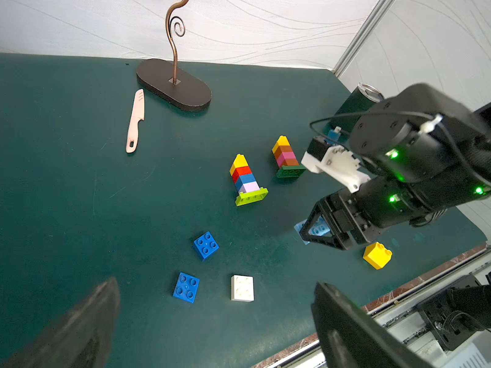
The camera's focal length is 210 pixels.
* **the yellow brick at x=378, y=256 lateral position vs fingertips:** 12 inches right.
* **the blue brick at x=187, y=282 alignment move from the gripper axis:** 2 inches left, 7 inches down.
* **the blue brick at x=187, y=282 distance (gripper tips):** 10 inches.
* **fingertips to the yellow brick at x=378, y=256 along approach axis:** 9 inches.
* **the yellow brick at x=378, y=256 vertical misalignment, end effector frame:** 9 inches down.
